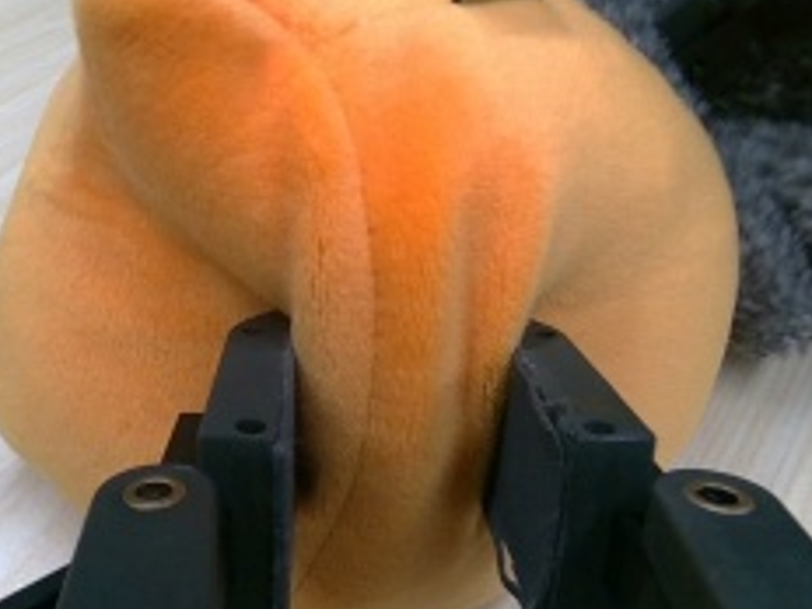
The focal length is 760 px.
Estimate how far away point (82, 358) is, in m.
0.11
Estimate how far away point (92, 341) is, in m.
0.11
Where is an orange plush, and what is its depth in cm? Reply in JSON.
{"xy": [344, 152], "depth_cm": 8.3}
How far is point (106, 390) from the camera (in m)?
0.11
